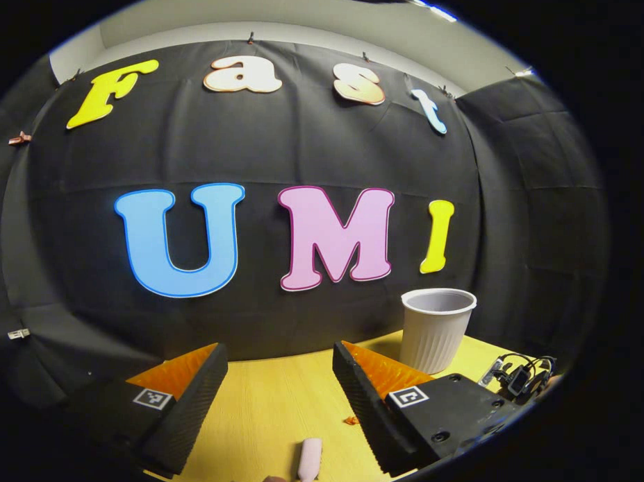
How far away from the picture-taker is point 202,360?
0.338ft

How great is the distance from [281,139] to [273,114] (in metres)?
0.10

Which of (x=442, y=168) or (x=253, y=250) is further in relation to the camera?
(x=442, y=168)

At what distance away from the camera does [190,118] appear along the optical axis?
425 millimetres

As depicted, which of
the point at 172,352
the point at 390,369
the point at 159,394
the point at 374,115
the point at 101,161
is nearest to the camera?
the point at 159,394

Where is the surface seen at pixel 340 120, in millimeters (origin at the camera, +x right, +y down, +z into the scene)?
(76, -419, 593)

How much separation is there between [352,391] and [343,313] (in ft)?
1.94

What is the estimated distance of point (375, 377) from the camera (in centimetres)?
9.6

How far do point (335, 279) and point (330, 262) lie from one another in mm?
62

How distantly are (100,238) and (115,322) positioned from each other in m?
0.29

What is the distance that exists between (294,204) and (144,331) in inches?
23.60

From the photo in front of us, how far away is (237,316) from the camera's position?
539mm

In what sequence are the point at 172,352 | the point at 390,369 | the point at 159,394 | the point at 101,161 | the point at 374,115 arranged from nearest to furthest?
the point at 159,394
the point at 390,369
the point at 101,161
the point at 172,352
the point at 374,115

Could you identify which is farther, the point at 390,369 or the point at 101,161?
the point at 101,161

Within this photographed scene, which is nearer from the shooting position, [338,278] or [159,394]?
[159,394]

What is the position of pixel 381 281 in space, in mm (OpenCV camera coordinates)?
(200, 148, 701)

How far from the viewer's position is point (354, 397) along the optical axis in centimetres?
9.2

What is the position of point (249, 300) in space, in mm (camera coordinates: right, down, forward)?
(-187, 182, 547)

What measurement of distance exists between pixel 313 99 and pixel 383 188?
381 millimetres

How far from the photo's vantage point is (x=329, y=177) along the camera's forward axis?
594 millimetres

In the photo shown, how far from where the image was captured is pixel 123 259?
0.40m

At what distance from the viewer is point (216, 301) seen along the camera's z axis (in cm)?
51.2

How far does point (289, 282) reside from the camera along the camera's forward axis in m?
0.58
